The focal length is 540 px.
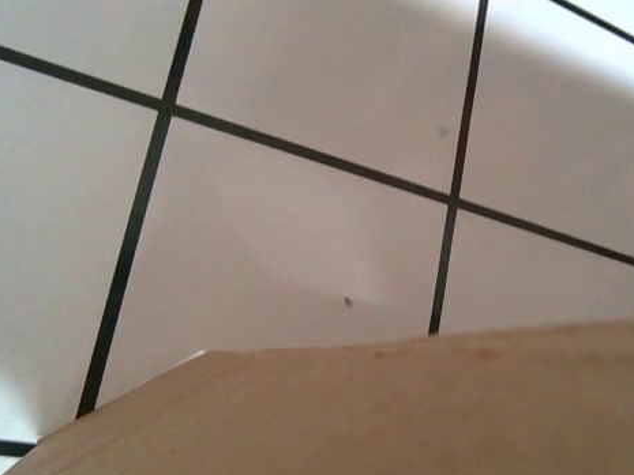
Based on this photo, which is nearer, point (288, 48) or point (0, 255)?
point (0, 255)

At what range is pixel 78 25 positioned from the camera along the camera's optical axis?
0.16 meters

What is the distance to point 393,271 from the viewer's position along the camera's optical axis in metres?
0.18

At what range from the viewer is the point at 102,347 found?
14.9cm

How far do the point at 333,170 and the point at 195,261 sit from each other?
0.05 metres

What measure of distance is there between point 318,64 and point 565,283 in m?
0.12

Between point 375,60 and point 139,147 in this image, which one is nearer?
point 139,147

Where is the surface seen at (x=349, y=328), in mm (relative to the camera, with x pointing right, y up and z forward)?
(11, -29, 171)

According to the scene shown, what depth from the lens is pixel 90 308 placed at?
0.491 ft

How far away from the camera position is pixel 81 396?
14.5cm

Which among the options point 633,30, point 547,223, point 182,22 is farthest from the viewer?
point 633,30

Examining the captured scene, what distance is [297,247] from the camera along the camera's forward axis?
17.0 cm

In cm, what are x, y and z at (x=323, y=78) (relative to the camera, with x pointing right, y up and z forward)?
(0.3, 5.3, 18.3)

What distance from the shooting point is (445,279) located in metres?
0.18

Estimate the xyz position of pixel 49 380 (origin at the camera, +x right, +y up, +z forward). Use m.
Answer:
(-0.070, -0.038, 0.144)

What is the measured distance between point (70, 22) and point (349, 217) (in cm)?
9.8

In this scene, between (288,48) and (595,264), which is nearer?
(288,48)

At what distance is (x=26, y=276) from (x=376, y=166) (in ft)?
0.36

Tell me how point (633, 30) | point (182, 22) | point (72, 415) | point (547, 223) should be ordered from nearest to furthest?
point (72, 415)
point (182, 22)
point (547, 223)
point (633, 30)

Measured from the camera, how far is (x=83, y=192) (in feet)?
0.51

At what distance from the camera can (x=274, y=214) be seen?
0.17m

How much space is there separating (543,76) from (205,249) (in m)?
0.15

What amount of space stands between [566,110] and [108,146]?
0.17m
